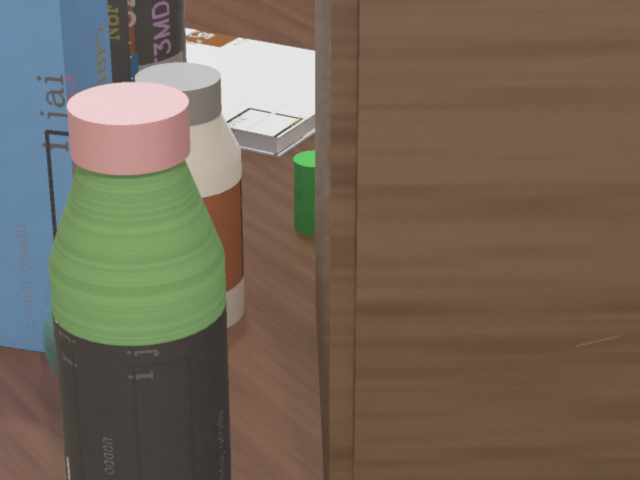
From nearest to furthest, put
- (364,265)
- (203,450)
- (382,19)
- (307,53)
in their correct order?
(382,19) → (364,265) → (203,450) → (307,53)

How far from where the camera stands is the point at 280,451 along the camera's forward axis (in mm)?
489

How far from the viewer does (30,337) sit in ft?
1.781

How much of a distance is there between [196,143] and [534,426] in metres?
0.181

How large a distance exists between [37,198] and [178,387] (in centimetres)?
14.8

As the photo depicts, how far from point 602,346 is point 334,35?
0.107m

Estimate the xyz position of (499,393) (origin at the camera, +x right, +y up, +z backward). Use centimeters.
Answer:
(4.7, -4.0, -39.6)

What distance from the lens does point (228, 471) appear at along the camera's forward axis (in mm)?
422

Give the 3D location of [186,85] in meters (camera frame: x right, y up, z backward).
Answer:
(-0.046, 0.053, -0.526)

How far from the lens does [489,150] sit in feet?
1.203

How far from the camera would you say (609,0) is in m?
0.351

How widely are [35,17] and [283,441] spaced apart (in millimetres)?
157

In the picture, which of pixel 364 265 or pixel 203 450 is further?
pixel 203 450

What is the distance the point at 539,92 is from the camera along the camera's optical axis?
36.1 centimetres

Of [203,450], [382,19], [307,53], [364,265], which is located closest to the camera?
[382,19]

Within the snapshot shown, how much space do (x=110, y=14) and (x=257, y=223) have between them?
4.15 inches

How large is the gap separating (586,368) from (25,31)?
0.215 meters

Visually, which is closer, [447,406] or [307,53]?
[447,406]

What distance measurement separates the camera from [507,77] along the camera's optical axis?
359mm

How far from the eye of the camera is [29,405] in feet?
1.685

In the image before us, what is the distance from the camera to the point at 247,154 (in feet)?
2.334

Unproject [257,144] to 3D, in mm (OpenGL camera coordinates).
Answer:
(-29, 44, -713)
